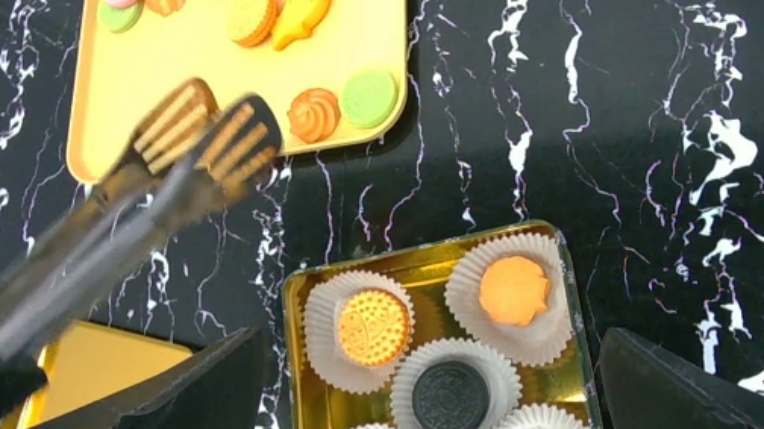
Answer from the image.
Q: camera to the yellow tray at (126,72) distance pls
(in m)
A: I'd estimate 0.51 m.
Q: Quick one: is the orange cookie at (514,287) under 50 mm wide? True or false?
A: true
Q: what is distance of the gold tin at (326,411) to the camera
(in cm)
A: That's 37 cm.
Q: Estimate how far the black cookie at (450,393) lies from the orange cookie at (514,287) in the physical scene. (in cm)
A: Around 7 cm, point to point.
